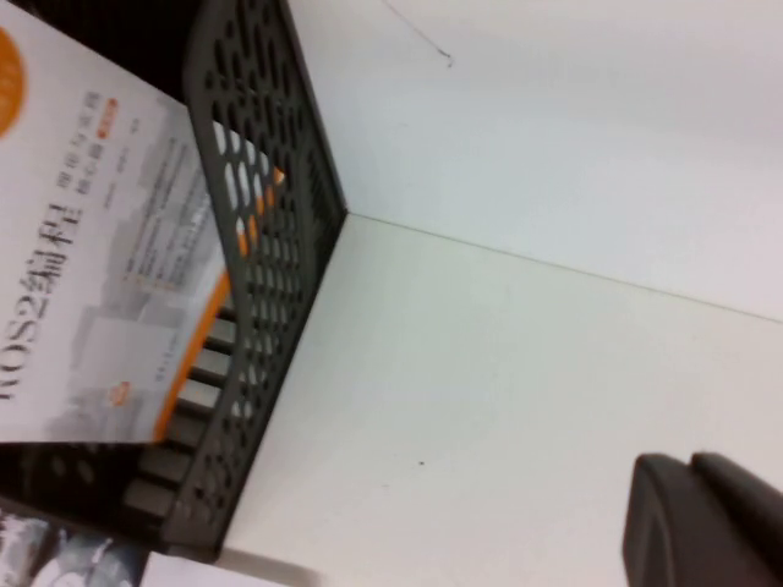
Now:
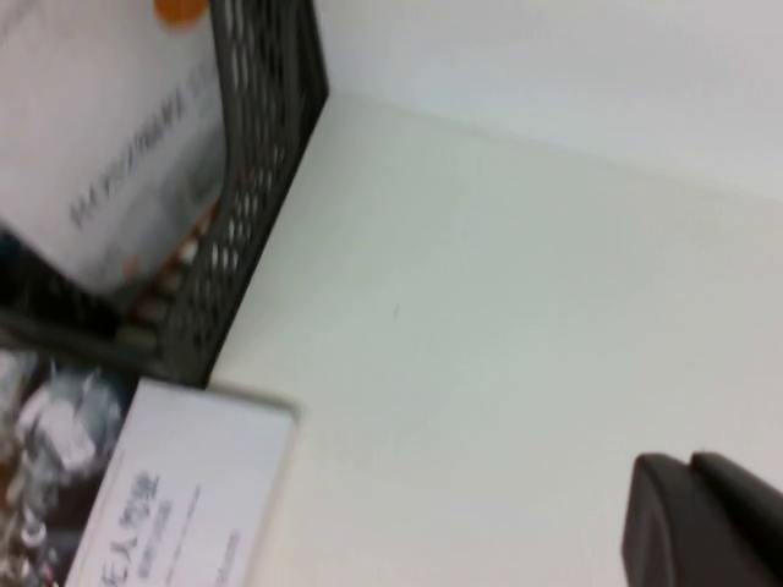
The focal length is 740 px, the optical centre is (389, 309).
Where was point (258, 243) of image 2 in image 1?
[274, 388]
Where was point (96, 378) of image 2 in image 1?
[106, 550]
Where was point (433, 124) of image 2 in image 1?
[457, 245]
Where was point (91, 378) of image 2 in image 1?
[101, 550]
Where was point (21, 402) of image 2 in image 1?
[30, 576]
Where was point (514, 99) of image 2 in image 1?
[543, 225]
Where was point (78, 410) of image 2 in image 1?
[89, 583]
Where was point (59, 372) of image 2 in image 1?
[69, 541]
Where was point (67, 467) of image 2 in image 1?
out of view
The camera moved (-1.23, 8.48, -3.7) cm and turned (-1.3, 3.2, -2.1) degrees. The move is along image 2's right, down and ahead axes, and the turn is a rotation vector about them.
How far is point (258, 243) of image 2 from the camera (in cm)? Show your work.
In image 1: (274, 388)
Lens distortion: small
Without the rotation = (274, 388) rotated by (1.3, -3.2, 2.1) degrees = (229, 367)
Parallax in y = 367 - 243 = 124 px
Pixels from centre = 367 - 309 = 58 px
Depth = (focal length × move down - pixels from centre × move ahead) / parallax = (740 × 8.48 - 58 × (-3.7)) / 124 = (6275.2 - (-214.6)) / 124 = 6489.8 / 124 = 52.3 cm
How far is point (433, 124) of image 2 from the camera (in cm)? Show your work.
In image 1: (457, 245)
Lens distortion: small
Without the rotation = (457, 245) rotated by (1.3, -3.2, 2.1) degrees = (418, 230)
Parallax in y = 230 - 124 = 106 px
Pixels from centre = 230 - 309 = -79 px
Depth = (focal length × move down - pixels from centre × move ahead) / parallax = (740 × 8.48 - (-79) × (-3.7)) / 106 = (6275.2 - 292.3) / 106 = 5982.9 / 106 = 56.4 cm
